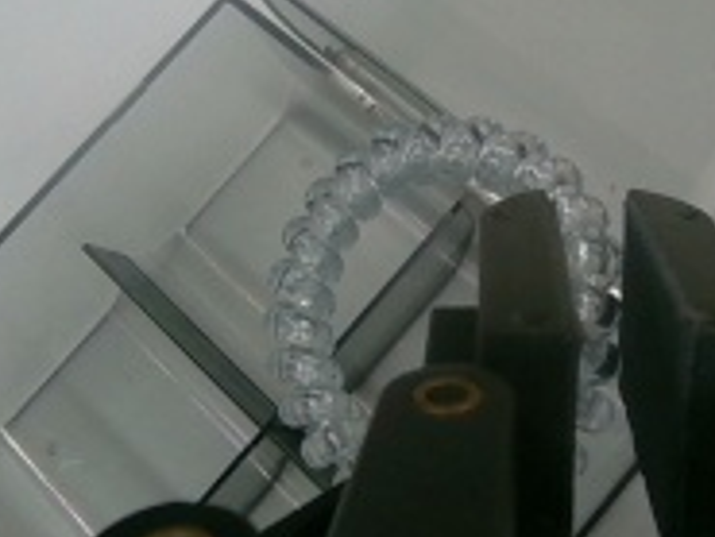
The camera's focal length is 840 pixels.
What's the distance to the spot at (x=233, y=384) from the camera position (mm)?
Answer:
Approximately 194 mm
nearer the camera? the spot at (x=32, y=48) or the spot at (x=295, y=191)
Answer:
The spot at (x=295, y=191)
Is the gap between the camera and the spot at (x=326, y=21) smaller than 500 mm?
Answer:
Yes
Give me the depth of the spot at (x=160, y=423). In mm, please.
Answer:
Approximately 206 mm
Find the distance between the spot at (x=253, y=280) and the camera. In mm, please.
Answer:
Approximately 205 mm
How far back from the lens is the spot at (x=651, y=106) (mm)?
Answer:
Approximately 186 mm
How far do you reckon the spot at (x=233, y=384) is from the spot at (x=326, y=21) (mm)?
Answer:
Approximately 88 mm
